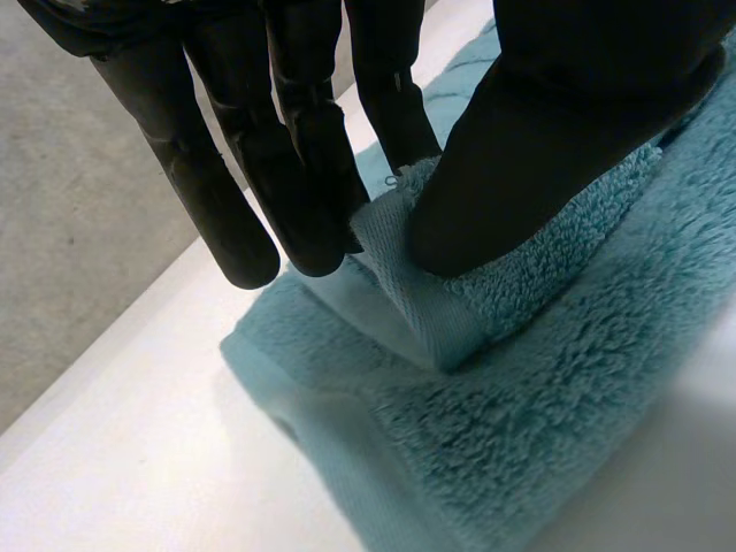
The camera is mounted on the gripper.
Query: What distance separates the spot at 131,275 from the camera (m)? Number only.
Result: 0.565
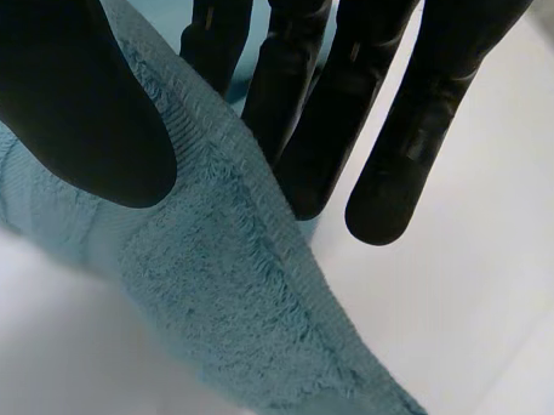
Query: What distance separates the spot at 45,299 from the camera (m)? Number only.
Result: 0.201
